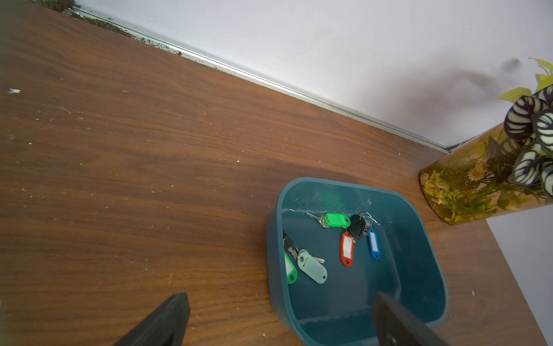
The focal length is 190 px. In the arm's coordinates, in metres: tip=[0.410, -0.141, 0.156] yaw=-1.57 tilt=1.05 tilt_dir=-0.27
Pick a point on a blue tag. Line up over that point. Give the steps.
Blue tag: at (373, 238)
Spot straight below the gripper: (220, 301)
Gap right in the image ≈ 0.234 m
Gap up in the image ≈ 0.086 m
Image right, in the arm's axes = (cos(yaw), sin(yaw)) = (cos(-1.57), sin(-1.57)) = (0.001, -1.000)
Image up, in the arm's axes = (-sin(yaw), cos(yaw)) = (1.000, 0.001)
Move = gap right * image right + gap up * image up = 0.234 * (0.001, -1.000) + 0.086 * (1.000, 0.001) = (0.086, -0.234) m
Goal = tip + move = (0.410, -0.141) + (0.086, -0.234) = (0.496, -0.375) m
Length of the move = sqrt(0.086^2 + (-0.234)^2) = 0.249 m
Already lined up (within 0.02 m)? 0.249 >= 0.02, so no
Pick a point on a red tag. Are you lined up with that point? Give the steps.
Red tag: at (348, 242)
Spot straight below the gripper: (220, 301)
Gap right in the image ≈ 0.181 m
Gap up in the image ≈ 0.076 m
Image right, in the arm's axes = (cos(yaw), sin(yaw)) = (cos(-1.57), sin(-1.57)) = (0.001, -1.000)
Image up, in the arm's axes = (-sin(yaw), cos(yaw)) = (1.000, 0.001)
Move = gap right * image right + gap up * image up = 0.181 * (0.001, -1.000) + 0.076 * (1.000, 0.001) = (0.076, -0.181) m
Goal = tip + move = (0.410, -0.141) + (0.076, -0.181) = (0.486, -0.322) m
Length of the move = sqrt(0.076^2 + (-0.181)^2) = 0.196 m
Lined up (within 0.02 m)? 0.196 >= 0.02, so no
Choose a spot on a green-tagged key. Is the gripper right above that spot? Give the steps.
Green-tagged key: at (333, 219)
Spot straight below the gripper: (220, 301)
Gap right in the image ≈ 0.157 m
Gap up in the image ≈ 0.106 m
Image right, in the arm's axes = (cos(yaw), sin(yaw)) = (cos(-1.57), sin(-1.57)) = (0.001, -1.000)
Image up, in the arm's axes = (-sin(yaw), cos(yaw)) = (1.000, 0.001)
Move = gap right * image right + gap up * image up = 0.157 * (0.001, -1.000) + 0.106 * (1.000, 0.001) = (0.106, -0.157) m
Goal = tip + move = (0.410, -0.141) + (0.106, -0.157) = (0.516, -0.298) m
Length of the move = sqrt(0.106^2 + (-0.157)^2) = 0.189 m
Lined up (within 0.02 m)? 0.189 >= 0.02, so no
